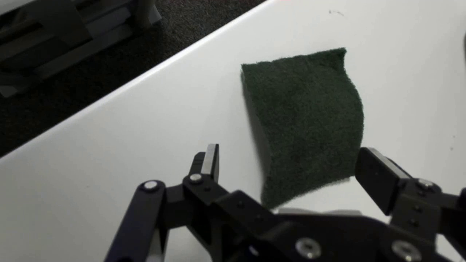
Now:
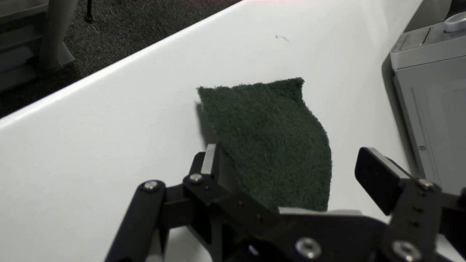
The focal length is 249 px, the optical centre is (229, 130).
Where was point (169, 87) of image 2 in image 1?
[223, 59]
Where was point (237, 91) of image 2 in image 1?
[276, 64]
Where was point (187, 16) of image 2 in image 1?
out of view
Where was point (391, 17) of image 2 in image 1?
out of view
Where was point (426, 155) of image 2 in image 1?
out of view
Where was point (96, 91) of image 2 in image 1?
[174, 63]
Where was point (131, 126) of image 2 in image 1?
[196, 88]
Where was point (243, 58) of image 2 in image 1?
[289, 33]
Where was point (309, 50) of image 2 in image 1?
[364, 20]
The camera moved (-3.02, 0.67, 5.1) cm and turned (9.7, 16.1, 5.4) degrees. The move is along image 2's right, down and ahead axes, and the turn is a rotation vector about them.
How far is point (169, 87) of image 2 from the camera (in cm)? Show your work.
Same point in image 1: (223, 59)
Lens distortion: small
Without the rotation = (223, 59) rotated by (-9.7, -16.1, -5.4) degrees = (147, 105)
Parallax in x = 147 - 169 = -22 px
Pixels from centre = 147 - 229 = -82 px
Depth = (focal length · move right - pixels from centre · move ahead) / parallax = (249 · (-3.02) - (-82) · 5.1) / (-22) = (-751.98 - (-418.2)) / (-22) = -333.78 / (-22) = 15.2 cm
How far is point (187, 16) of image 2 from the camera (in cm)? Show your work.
Same point in image 1: out of view, so can't triangulate
Estimated depth ≈ 119.1 cm
